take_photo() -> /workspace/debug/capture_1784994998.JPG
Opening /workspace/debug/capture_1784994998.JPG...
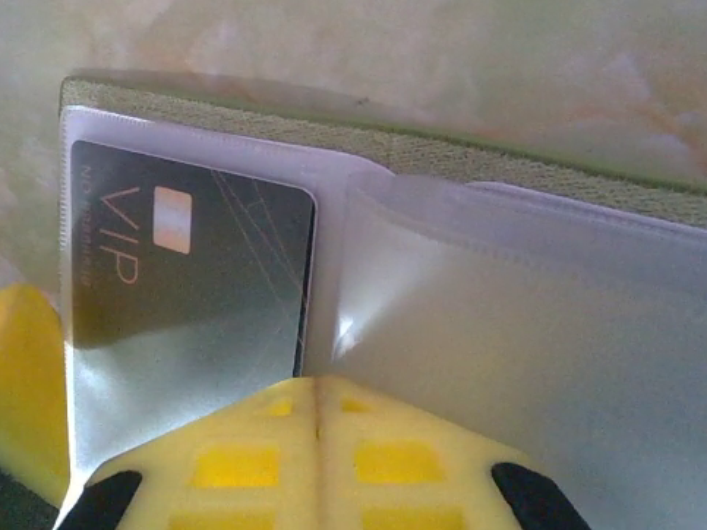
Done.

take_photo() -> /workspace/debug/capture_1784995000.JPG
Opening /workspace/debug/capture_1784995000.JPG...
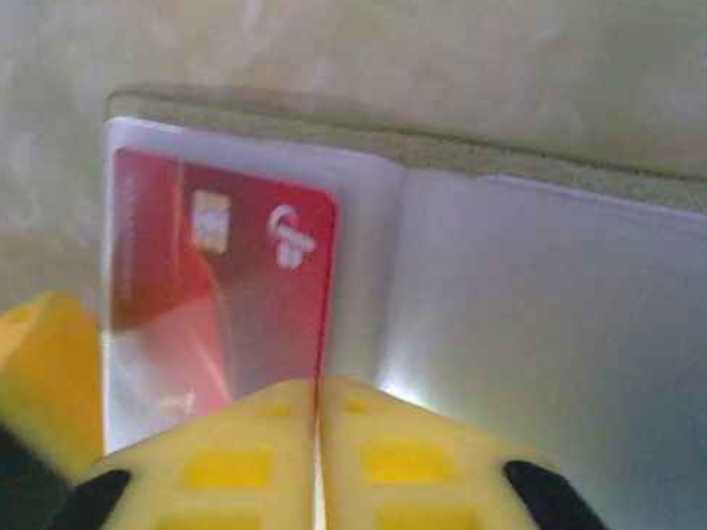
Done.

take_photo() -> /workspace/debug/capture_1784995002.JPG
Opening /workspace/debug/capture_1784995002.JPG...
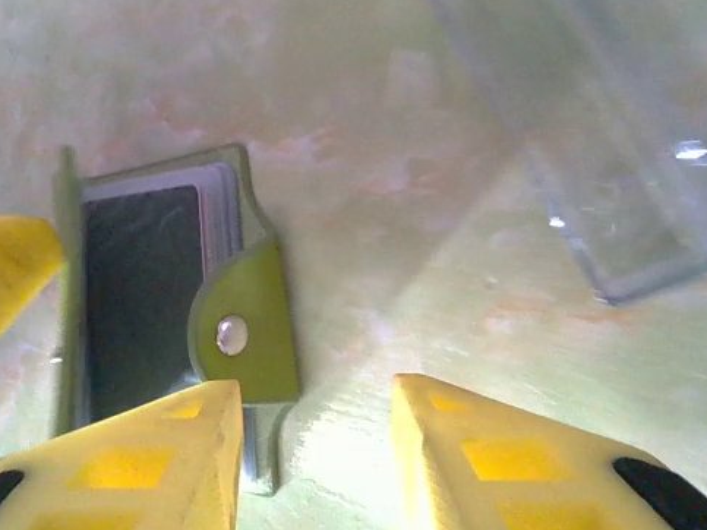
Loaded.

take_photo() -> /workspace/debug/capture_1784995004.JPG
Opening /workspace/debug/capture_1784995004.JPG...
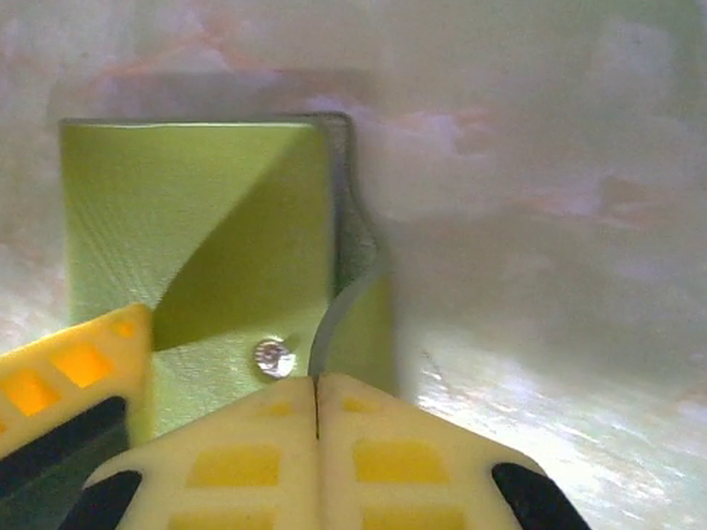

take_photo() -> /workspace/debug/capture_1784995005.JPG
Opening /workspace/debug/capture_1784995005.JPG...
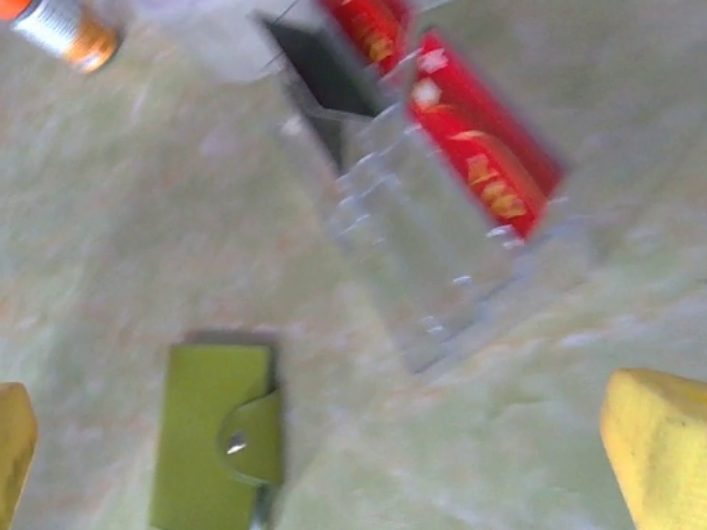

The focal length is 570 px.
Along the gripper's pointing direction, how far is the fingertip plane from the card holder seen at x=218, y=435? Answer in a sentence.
The approach-axis offset between the TCP and the card holder seen at x=218, y=435 is 16.6 centimetres.
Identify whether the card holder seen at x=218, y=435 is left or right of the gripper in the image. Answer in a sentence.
In the photo, the card holder seen at x=218, y=435 is found to the left of the gripper.
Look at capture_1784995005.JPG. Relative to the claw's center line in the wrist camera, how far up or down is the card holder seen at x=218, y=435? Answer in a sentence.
In the wrist view, the vertical jog that puts the tool tip in line with the card holder seen at x=218, y=435 is 19.7 centimetres down.
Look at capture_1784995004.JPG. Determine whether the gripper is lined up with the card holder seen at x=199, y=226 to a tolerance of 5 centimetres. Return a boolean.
true
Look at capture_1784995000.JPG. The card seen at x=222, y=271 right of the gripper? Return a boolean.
false
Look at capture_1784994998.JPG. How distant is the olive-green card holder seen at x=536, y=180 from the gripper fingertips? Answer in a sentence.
Distance from the claw tips to the olive-green card holder seen at x=536, y=180 is estimated at 5.0 centimetres.
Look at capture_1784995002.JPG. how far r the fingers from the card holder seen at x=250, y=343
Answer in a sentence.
The card holder seen at x=250, y=343 is located 6.0 centimetres from the end effector's fingertips.
